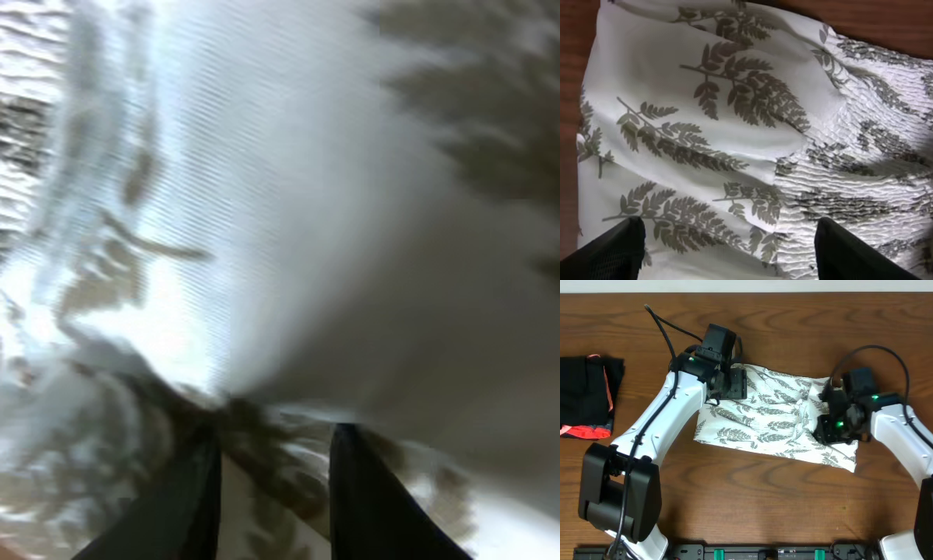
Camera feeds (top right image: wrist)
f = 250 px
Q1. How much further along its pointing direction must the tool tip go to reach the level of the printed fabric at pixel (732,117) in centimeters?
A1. approximately 7.7 cm

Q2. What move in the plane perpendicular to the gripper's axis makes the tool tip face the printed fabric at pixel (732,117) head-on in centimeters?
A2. right 0.4 cm, up 1.6 cm

